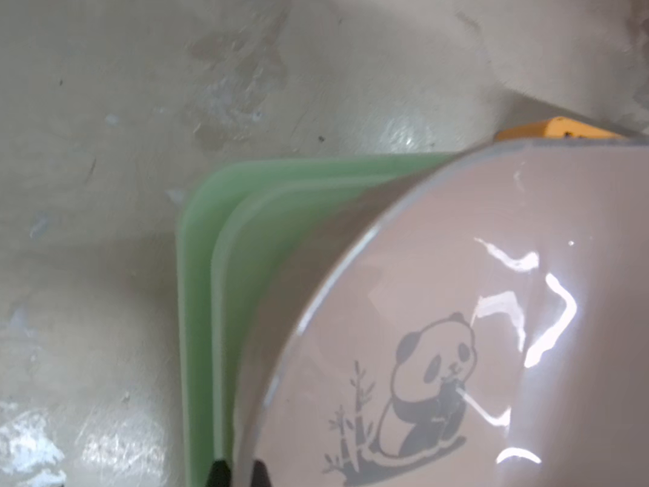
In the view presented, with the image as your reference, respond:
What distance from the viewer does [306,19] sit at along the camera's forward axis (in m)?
0.208

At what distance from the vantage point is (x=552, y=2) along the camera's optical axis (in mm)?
282

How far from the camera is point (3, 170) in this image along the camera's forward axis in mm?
146

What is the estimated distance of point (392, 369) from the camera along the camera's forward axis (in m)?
0.123

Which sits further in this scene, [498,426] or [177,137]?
[177,137]

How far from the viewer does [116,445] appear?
16.4 centimetres

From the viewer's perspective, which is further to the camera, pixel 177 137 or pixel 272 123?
pixel 272 123

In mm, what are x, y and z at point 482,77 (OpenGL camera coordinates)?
(86, 88, -257)

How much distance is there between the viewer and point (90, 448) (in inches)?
6.26

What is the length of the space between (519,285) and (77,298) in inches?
6.49

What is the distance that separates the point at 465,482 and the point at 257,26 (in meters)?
0.197

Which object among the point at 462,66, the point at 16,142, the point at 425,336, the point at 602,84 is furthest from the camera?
the point at 602,84

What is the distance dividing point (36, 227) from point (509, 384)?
0.611 ft

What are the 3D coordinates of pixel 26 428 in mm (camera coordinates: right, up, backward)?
(-124, -73, -148)

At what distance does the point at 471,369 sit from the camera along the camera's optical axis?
139 millimetres

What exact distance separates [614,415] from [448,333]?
6.2 cm

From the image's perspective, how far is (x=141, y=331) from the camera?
0.169 metres

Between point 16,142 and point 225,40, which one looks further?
point 225,40

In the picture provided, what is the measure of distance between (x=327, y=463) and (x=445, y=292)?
57 millimetres

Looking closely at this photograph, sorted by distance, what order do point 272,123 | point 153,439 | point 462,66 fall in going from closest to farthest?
point 153,439 < point 272,123 < point 462,66

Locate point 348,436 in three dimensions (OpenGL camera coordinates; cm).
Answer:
(0.6, -5.2, -12.0)

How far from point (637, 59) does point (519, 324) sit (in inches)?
10.17

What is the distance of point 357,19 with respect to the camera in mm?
221
